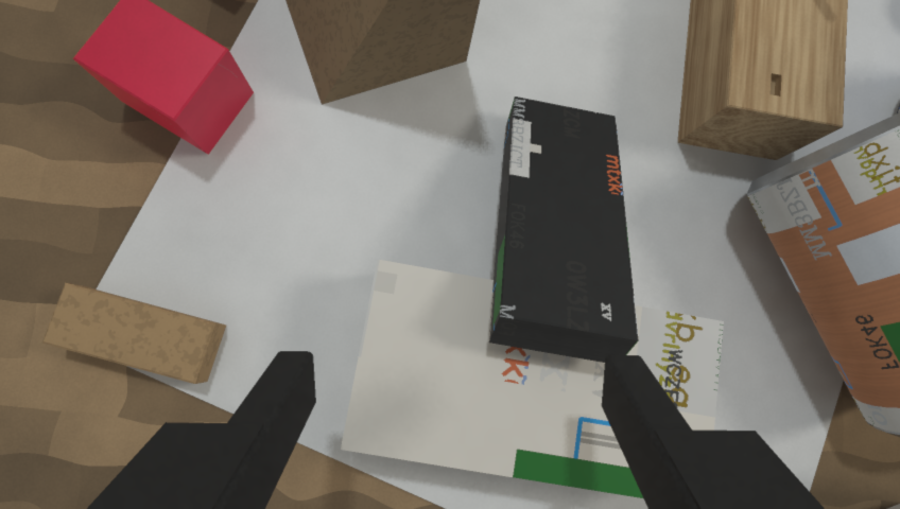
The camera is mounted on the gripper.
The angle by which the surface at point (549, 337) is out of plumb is 28°.
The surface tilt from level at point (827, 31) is 0°.
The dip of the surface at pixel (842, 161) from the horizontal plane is 43°.
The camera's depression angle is 80°.
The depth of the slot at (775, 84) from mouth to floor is 4 mm.
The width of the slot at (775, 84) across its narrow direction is 4 mm.
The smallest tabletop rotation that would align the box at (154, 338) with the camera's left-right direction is 15°.
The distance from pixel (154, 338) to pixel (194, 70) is 101 mm.
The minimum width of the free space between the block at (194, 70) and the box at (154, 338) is 66 mm.
